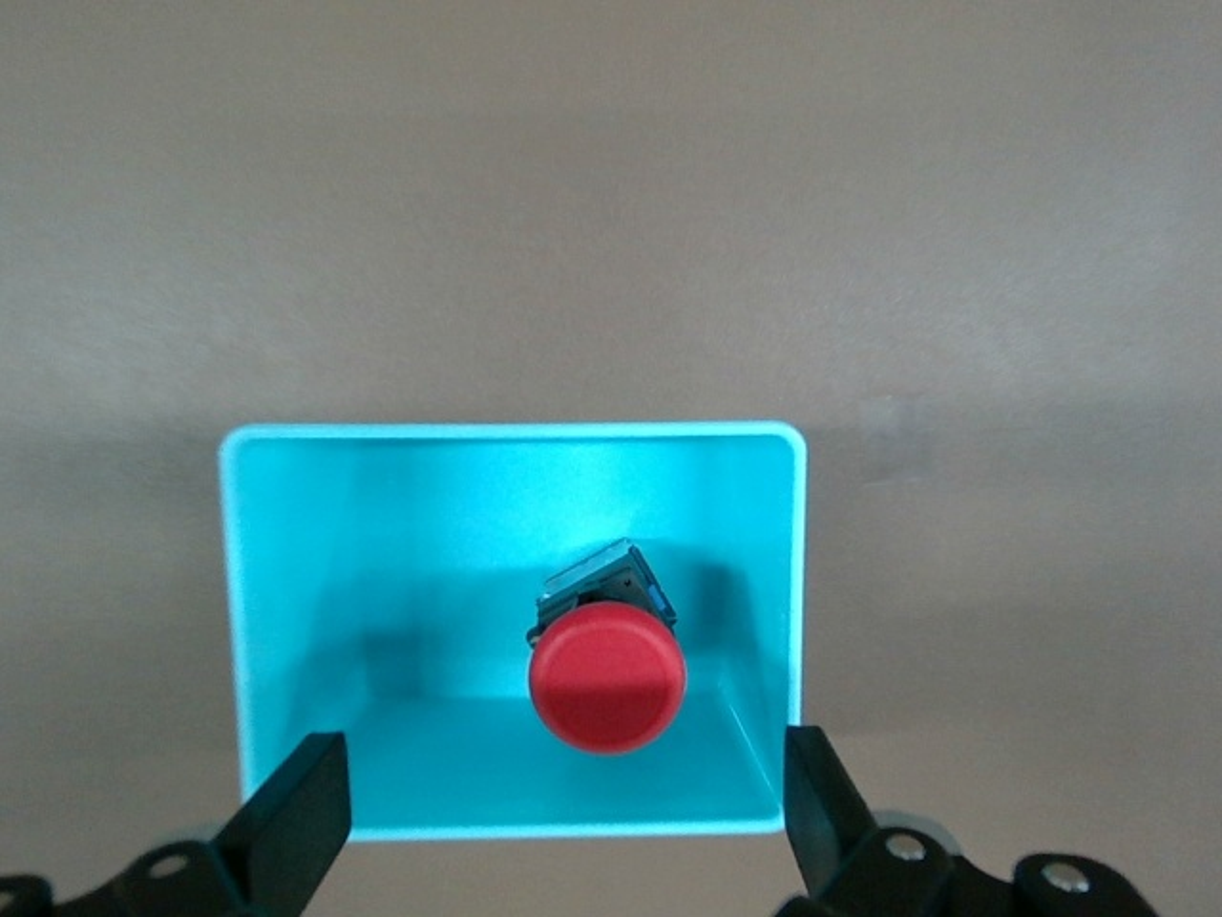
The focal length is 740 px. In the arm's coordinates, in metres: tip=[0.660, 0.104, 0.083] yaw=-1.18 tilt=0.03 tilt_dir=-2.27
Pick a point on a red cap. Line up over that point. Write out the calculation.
Red cap: at (608, 682)
Where the gripper would land: (573, 718)
Offset right in the image ≈ 0.008 m
Offset up in the image ≈ 0.009 m
Image right, in the arm's axes = (cos(yaw), sin(yaw)) = (cos(-1.18), sin(-1.18)) = (0.381, -0.925)
Image up, in the arm's axes = (-sin(yaw), cos(yaw)) = (0.925, 0.381)
Move = offset right × image right + offset up × image up = 0.008 × (0.381, -0.925) + 0.009 × (0.925, 0.381) = (0.011, -0.004) m
Target = tip + move = (0.660, 0.104) + (0.011, -0.004) = (0.671, 0.100) m
Length of the move = √(0.011² + (-0.004)²) = 0.012 m
Lined up before moving (within 0.02 m)? 0.012 < 0.02, so yes
